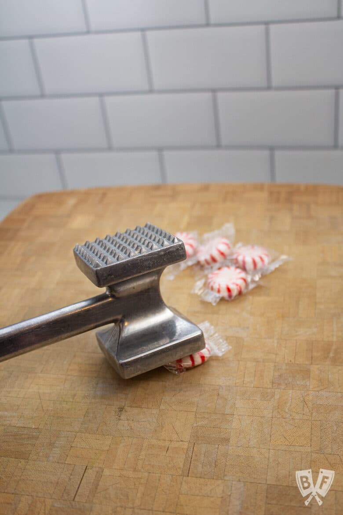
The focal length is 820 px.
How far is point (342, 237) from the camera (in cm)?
48.1
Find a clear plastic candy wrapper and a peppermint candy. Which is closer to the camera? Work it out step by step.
Clear plastic candy wrapper: at (237, 273), depth ≈ 45.6 cm
Peppermint candy: at (191, 359), depth ≈ 40.1 cm
Comparison: 40.1 < 45.6
Closer: peppermint candy
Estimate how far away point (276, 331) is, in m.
0.417
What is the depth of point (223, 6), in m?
0.665
